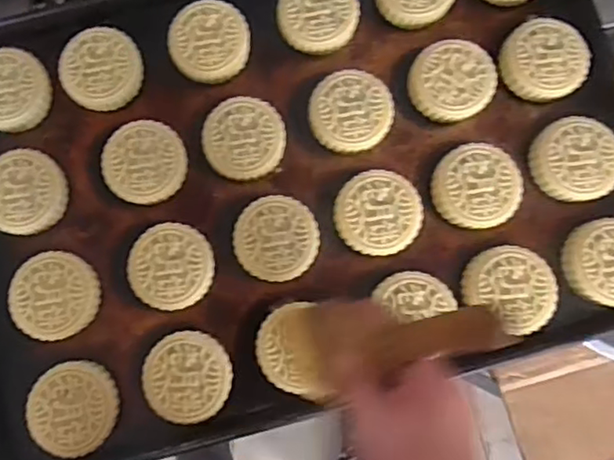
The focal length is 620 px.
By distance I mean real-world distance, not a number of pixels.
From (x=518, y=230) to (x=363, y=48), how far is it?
8.46 inches

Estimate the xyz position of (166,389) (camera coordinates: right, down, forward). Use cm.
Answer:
(-11.4, 12.9, 50.1)

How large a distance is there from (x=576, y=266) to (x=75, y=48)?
47.2cm

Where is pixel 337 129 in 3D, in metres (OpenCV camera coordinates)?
(0.026, -0.088, 0.538)

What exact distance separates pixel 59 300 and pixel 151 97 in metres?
0.197

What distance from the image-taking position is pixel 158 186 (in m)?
0.522

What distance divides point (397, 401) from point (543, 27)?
1.194 feet

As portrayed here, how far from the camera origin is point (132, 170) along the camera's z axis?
1.717 feet

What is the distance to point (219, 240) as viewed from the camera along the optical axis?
0.549 meters

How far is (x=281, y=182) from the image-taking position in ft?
1.821

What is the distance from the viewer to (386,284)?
0.533m

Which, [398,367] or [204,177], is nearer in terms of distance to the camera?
[398,367]

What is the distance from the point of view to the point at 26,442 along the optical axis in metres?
0.495

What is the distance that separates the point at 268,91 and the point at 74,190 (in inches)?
7.76

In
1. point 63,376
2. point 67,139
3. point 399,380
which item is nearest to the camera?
point 399,380

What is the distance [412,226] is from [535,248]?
112mm

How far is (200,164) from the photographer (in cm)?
55.2

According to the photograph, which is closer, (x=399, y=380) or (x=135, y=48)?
(x=399, y=380)

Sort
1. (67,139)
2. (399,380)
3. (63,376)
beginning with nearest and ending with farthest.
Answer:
(399,380) < (63,376) < (67,139)

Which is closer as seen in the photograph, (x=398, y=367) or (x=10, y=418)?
(x=398, y=367)

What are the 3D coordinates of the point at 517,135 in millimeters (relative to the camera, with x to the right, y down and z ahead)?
(190, -86, 571)

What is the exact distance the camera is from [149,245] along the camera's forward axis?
517 millimetres

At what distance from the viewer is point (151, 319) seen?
1.736 feet
